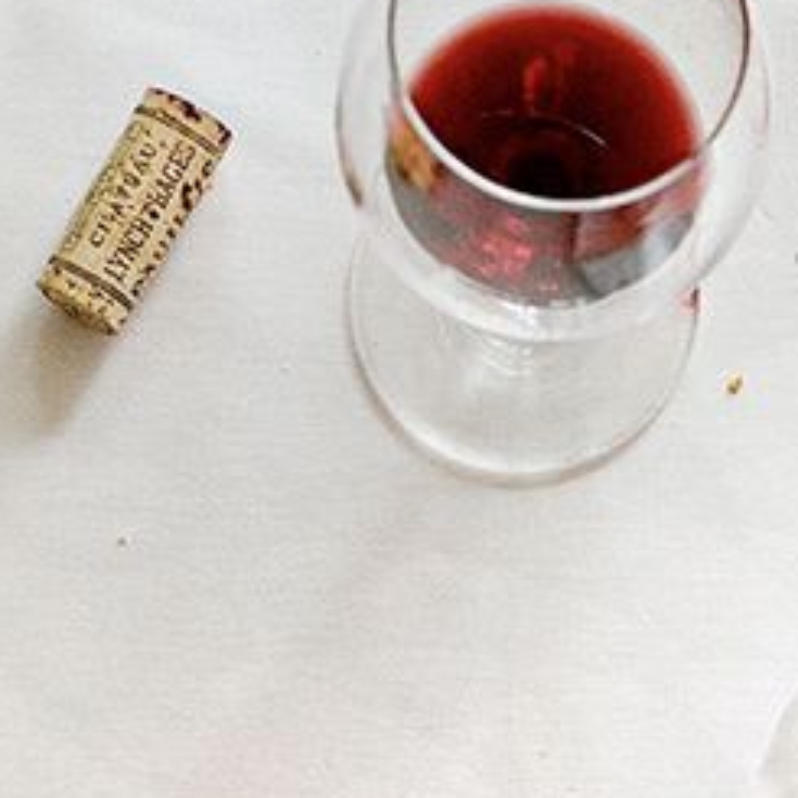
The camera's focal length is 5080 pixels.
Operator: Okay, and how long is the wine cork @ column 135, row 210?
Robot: 44 mm
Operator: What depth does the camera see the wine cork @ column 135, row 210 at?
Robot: 918 mm
